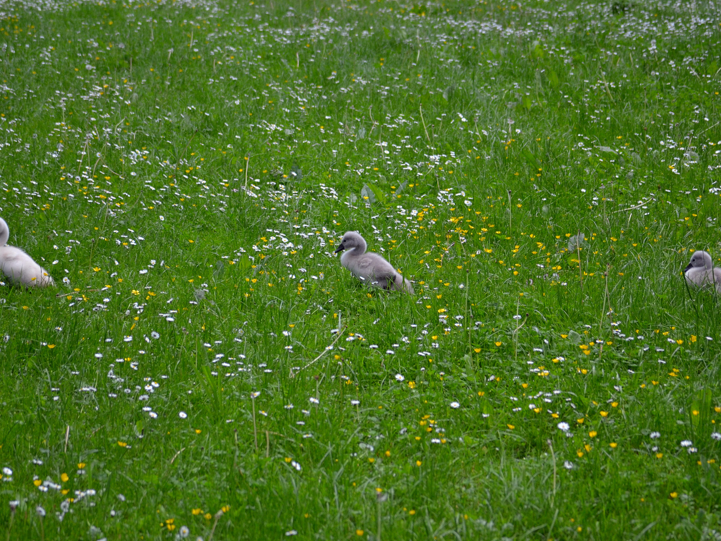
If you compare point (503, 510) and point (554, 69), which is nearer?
point (503, 510)

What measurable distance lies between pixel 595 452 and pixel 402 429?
4.66 ft

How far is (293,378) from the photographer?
32.0ft

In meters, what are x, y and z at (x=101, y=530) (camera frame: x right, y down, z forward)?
(-1.45, 1.46, 7.13)

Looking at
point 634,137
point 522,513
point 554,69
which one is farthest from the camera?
point 554,69

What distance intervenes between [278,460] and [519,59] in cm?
1892

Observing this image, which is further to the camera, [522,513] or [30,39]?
[30,39]

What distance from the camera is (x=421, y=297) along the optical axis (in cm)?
1224

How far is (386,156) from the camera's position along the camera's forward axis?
62.6 feet

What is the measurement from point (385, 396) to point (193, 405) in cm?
150

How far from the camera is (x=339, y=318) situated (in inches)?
434

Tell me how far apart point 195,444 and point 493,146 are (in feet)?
38.1

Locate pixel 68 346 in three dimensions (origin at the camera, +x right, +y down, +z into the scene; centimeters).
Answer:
(-236, 61, 1023)

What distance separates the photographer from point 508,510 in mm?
7607

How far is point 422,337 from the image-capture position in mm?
11041

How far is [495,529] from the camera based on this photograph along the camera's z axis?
7.29 m

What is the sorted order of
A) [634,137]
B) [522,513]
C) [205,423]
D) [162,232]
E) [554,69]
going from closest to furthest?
[522,513] < [205,423] < [162,232] < [634,137] < [554,69]

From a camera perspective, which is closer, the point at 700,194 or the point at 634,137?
the point at 700,194

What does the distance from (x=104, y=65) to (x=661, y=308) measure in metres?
15.8

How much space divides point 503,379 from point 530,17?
23.0 meters

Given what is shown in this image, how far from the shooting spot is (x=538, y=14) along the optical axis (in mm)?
32214

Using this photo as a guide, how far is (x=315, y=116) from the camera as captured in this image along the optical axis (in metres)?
21.7

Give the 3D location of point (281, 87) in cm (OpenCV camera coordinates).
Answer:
(-148, -339, 2355)
